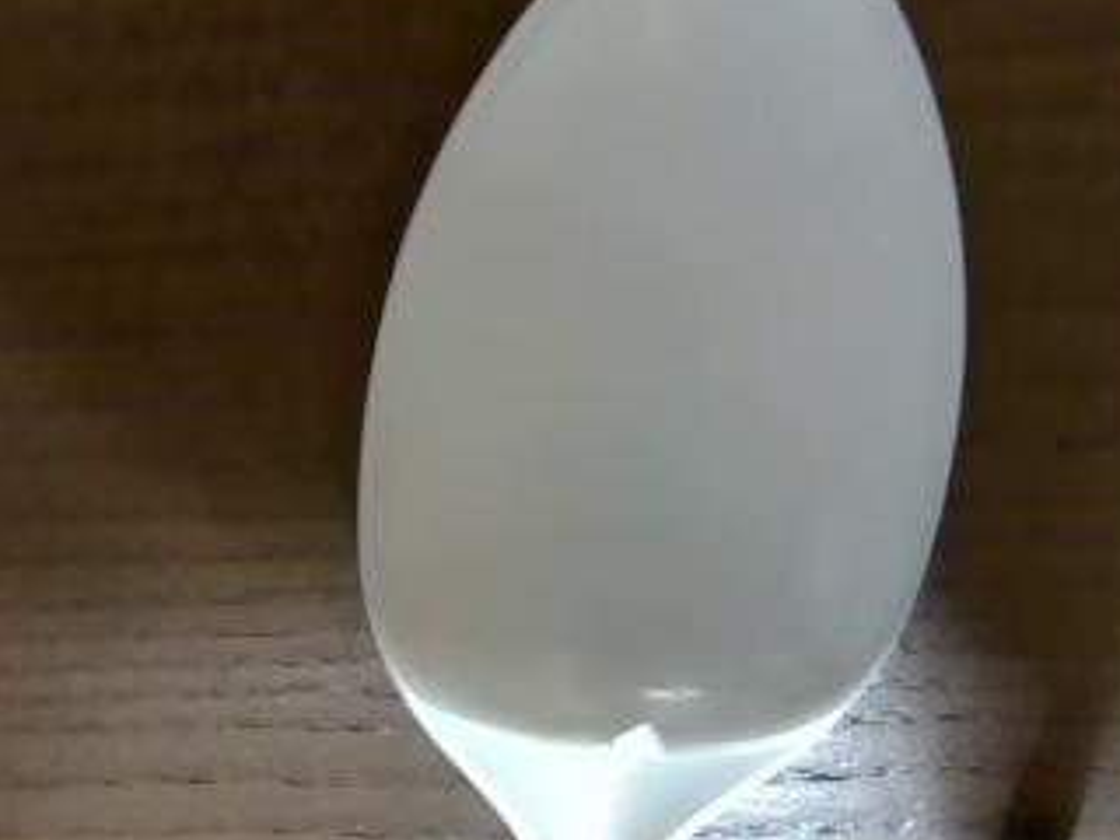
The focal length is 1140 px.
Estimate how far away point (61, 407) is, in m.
0.077
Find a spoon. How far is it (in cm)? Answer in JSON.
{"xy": [670, 358], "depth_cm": 6.9}
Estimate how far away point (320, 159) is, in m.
0.068
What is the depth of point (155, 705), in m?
0.090
